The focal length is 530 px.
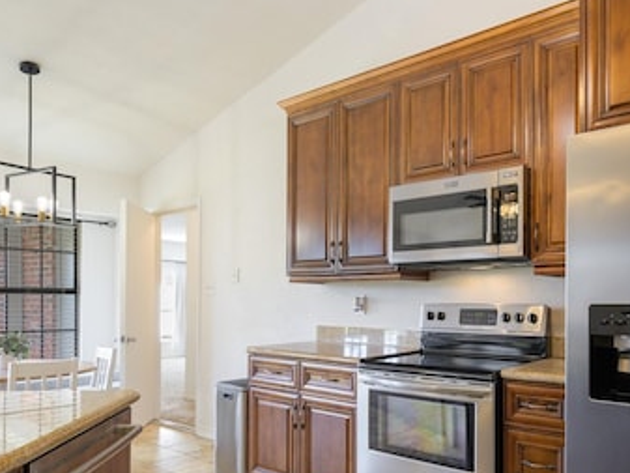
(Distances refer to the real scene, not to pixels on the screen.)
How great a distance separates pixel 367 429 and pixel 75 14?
10.0ft

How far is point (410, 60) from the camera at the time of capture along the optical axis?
120 inches

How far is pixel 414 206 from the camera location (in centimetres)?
291

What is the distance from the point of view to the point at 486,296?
2.91 meters

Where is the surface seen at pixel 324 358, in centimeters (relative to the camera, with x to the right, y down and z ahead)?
(6, 69, 292)

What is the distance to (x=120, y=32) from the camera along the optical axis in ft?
12.6

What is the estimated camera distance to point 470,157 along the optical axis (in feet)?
9.02

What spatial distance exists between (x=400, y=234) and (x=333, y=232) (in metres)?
0.56

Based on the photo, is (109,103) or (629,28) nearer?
(629,28)

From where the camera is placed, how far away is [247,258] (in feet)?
14.7

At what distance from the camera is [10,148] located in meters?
5.27

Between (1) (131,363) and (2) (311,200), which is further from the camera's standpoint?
(1) (131,363)

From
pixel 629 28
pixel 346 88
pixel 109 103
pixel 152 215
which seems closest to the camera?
pixel 629 28

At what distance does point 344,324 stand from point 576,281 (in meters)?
2.07

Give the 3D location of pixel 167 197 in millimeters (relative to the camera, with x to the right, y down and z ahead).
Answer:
(-1444, -366, 5629)

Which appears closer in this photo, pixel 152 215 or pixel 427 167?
pixel 427 167

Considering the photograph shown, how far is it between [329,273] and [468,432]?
4.85 feet

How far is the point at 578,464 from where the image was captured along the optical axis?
1.71 metres

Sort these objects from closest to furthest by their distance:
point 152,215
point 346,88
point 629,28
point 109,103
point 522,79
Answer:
point 629,28 < point 522,79 < point 346,88 < point 109,103 < point 152,215

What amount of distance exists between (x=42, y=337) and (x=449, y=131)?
5241mm

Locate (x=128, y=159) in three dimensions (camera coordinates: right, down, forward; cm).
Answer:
(-184, -74, 573)

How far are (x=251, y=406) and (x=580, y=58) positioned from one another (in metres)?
2.65

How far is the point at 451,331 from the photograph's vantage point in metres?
2.92
